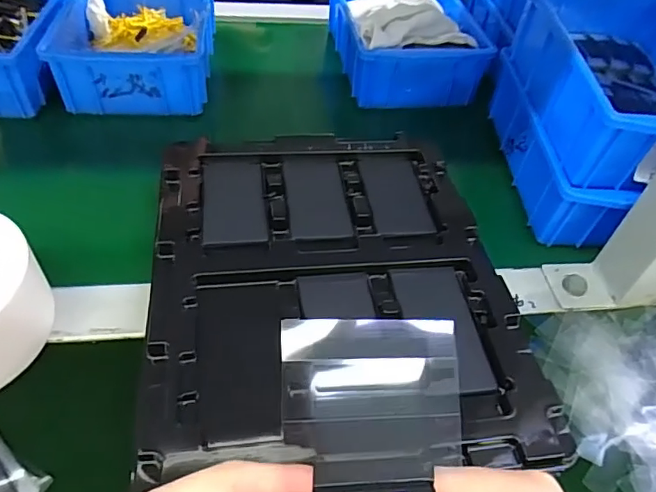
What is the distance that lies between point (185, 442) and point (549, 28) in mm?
390

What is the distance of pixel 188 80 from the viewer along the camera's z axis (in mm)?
474

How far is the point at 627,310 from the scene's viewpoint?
0.37 metres

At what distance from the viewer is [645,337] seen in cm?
35.7

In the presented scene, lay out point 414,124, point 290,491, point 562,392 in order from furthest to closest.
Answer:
point 414,124, point 562,392, point 290,491

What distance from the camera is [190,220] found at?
36.1 centimetres

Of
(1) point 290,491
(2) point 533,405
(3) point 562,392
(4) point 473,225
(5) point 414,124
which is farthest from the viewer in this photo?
(5) point 414,124

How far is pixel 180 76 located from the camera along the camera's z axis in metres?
0.47

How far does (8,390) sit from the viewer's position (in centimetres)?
29.9

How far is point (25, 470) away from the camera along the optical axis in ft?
0.88

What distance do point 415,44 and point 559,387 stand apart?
13.95 inches

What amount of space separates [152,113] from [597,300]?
0.41m

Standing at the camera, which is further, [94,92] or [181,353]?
[94,92]

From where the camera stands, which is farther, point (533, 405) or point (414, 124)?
point (414, 124)

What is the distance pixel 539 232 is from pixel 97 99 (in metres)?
0.41

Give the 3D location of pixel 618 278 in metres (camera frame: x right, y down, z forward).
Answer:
(0.207, 0.023, 0.369)

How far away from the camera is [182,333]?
0.29 m

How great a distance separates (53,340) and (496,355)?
270 millimetres

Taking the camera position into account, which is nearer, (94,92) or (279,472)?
(279,472)

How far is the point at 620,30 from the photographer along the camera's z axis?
47.0cm

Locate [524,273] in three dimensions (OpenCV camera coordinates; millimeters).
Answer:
(147, 21, 387)

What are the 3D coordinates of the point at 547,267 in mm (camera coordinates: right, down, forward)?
(167, 16, 393)

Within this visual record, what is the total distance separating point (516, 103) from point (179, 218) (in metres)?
0.30
